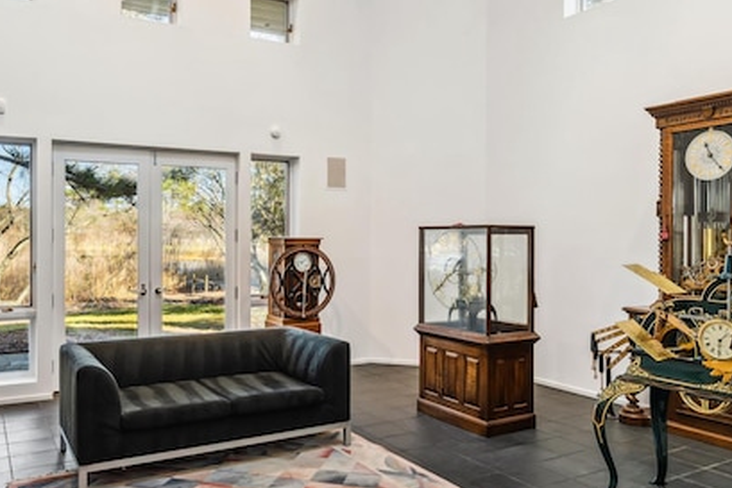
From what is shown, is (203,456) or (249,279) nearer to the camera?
(203,456)

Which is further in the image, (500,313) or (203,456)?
(500,313)

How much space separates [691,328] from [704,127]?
214cm

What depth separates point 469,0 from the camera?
736 centimetres

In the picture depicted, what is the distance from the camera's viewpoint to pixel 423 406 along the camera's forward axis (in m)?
5.27

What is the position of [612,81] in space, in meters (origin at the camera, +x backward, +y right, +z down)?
(-5.98, 2.33, -1.55)

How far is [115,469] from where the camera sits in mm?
3750

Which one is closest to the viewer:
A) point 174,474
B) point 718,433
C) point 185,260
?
point 174,474

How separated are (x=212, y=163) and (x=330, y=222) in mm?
1513

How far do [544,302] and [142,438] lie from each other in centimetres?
445

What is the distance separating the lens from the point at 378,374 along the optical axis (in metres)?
6.77

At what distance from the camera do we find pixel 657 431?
375 centimetres

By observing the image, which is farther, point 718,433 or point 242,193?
point 242,193

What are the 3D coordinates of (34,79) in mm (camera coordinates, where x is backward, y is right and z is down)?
(-5296, -3010, -1496)

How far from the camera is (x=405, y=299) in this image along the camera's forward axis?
7315 mm

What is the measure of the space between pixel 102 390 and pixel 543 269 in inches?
185

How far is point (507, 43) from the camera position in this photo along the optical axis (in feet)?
23.3

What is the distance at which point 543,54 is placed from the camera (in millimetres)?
6644

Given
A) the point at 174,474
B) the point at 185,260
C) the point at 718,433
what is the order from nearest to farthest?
1. the point at 174,474
2. the point at 718,433
3. the point at 185,260

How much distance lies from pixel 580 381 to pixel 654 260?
145cm

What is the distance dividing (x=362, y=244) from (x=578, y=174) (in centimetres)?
248

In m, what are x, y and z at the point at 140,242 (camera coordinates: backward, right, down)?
(-5.98, -2.28, -0.02)

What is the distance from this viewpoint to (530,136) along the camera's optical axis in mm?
6801
